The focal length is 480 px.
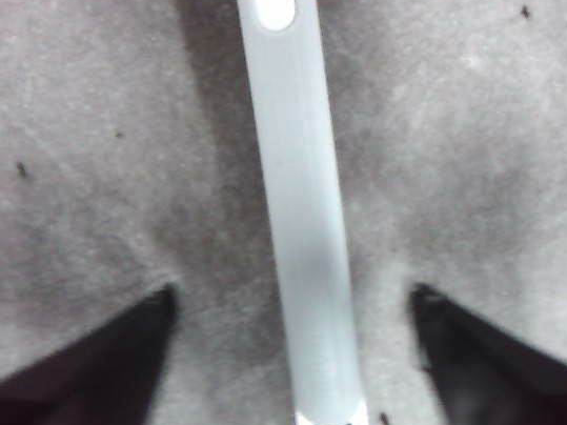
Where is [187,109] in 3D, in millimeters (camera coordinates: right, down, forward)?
(-27, -29, 133)

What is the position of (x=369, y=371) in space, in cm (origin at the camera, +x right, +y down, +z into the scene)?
(2.5, 4.6, 13.7)

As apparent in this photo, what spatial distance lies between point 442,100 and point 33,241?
12.1cm

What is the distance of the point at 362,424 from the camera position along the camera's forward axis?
13.4 cm

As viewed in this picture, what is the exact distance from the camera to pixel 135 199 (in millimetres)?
135

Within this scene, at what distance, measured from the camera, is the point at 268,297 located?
0.136m

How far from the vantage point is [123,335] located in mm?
102

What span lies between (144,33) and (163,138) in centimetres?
2.9

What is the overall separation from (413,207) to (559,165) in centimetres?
4.3

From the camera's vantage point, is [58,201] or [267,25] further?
[58,201]

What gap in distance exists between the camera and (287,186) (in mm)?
118

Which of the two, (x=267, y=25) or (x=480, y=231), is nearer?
(x=267, y=25)

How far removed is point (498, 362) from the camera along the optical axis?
89 millimetres

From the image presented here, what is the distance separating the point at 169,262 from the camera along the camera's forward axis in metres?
0.135

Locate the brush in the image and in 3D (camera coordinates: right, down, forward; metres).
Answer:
(302,225), at (0.005, 0.003, 0.119)

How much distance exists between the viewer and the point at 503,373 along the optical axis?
0.088 meters

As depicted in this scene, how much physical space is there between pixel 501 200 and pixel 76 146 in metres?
0.120
